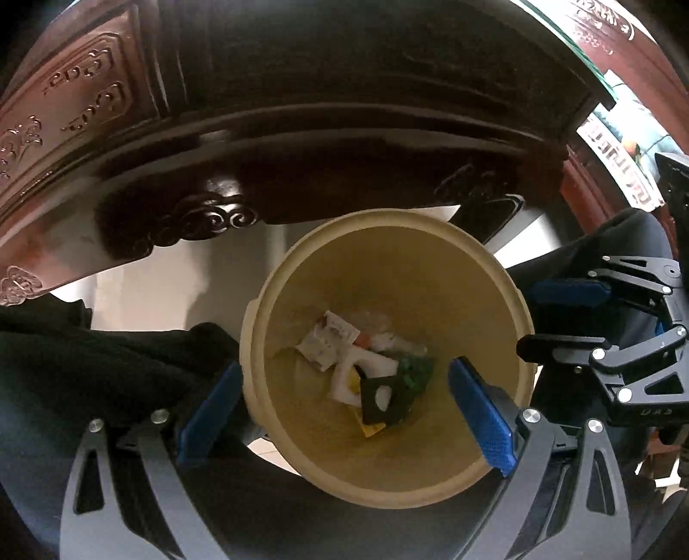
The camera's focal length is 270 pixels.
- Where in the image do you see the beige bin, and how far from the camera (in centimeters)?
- (508, 302), 26 centimetres
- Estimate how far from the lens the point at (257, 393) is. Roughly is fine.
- ~18 centimetres
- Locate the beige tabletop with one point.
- No beige tabletop in view, so I can't say.
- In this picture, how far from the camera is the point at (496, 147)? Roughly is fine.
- ~23 centimetres
